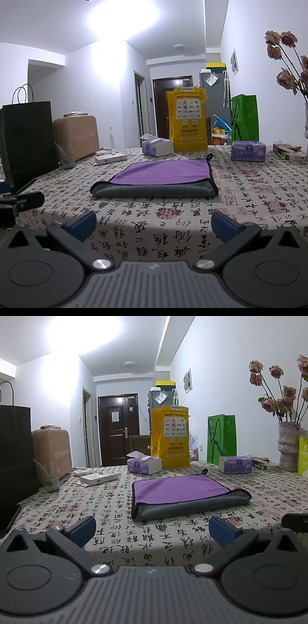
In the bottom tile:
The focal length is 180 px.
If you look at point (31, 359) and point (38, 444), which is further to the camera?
point (31, 359)

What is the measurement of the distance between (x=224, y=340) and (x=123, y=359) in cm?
292.6

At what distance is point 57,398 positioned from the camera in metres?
2.603

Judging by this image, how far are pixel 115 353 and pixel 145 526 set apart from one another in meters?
3.830

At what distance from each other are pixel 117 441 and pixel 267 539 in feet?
16.393

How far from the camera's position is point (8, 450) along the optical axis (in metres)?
0.401

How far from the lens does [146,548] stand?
258 millimetres

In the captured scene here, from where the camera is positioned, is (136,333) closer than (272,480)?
No

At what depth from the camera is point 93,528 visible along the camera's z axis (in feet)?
0.418

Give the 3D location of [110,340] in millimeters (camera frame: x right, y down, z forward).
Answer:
(-770, -2336, 2489)

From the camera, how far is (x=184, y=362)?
2.467 metres

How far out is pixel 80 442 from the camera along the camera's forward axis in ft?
10.931

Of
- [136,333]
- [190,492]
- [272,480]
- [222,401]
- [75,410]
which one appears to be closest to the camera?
[190,492]

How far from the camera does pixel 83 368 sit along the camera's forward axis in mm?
3270

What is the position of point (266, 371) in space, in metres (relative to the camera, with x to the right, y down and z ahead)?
(0.717, -0.636, 0.832)

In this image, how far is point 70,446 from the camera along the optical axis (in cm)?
276.7

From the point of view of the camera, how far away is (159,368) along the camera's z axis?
3.671 metres

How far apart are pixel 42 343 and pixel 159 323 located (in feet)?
6.584

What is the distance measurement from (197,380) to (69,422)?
2.138m

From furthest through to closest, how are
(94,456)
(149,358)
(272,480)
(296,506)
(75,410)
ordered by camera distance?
(94,456), (149,358), (75,410), (272,480), (296,506)

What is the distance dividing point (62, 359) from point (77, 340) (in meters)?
0.488

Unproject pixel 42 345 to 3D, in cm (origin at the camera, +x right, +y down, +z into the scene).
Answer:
(-193.2, -219.3, 203.4)

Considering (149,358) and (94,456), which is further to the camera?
(94,456)
